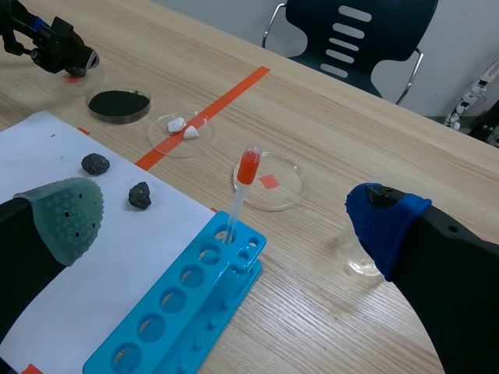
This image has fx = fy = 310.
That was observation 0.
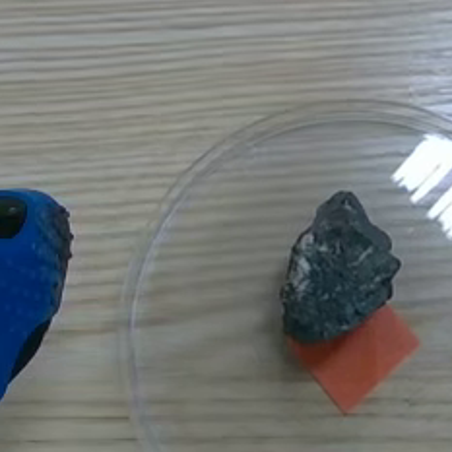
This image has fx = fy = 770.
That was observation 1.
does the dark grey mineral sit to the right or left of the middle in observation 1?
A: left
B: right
B
